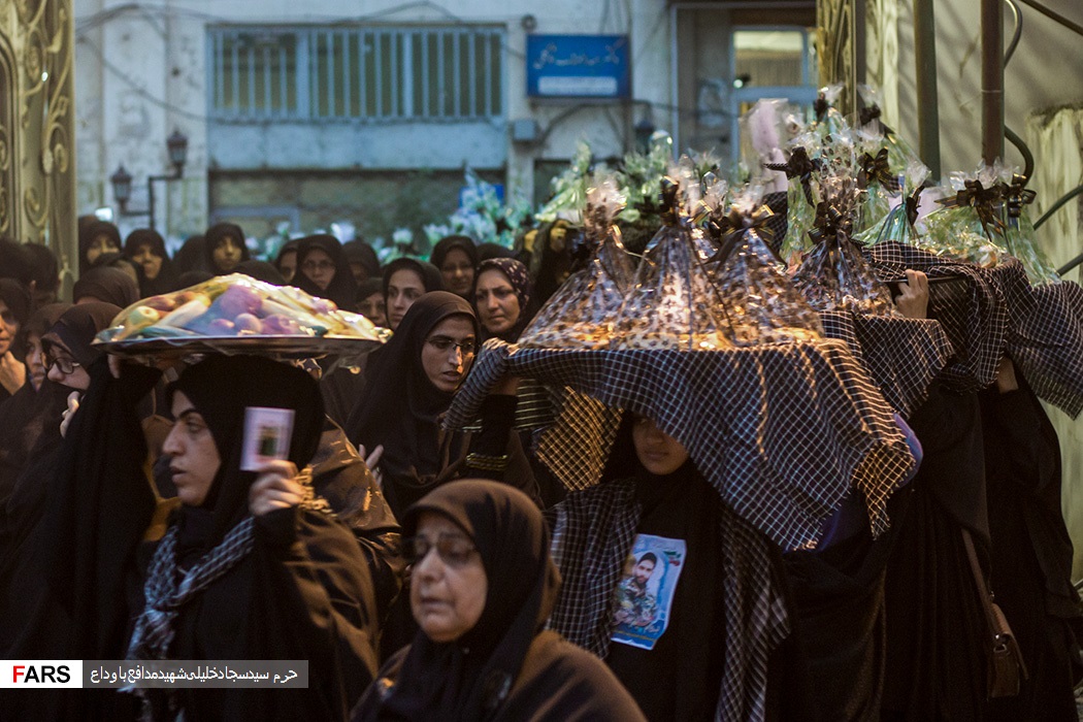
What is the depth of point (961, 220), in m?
11.602
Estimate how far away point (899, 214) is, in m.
11.297
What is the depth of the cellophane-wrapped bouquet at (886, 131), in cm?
1262.1
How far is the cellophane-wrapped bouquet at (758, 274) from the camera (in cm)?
809.4
